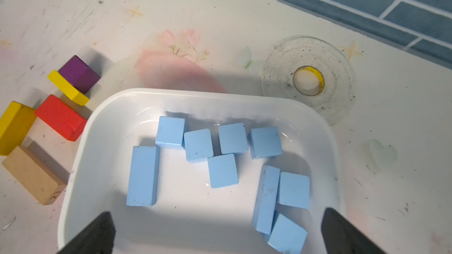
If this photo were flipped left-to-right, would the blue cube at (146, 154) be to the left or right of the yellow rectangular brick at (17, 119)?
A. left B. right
A. left
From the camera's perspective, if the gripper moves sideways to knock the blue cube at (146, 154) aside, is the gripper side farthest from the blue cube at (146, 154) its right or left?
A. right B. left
A. right
